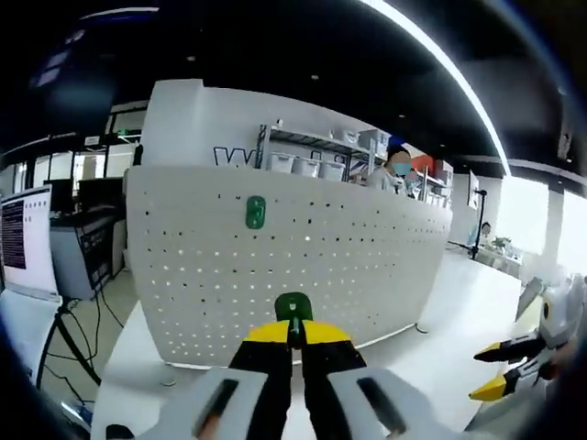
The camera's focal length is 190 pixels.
[request] What is the direct line distance between the surface at (206, 212) and the surface at (363, 192) in cm? Roughly is fine. Number only.
[reply] 24
[request] distance from camera to the surface at (329, 128) in cm? Roughly is fine. Number only.
[reply] 287
[request] Distance from camera to the surface at (185, 90) minus distance to the surface at (350, 203): what is it in cm? Roughly is fine. Number only.
[reply] 158
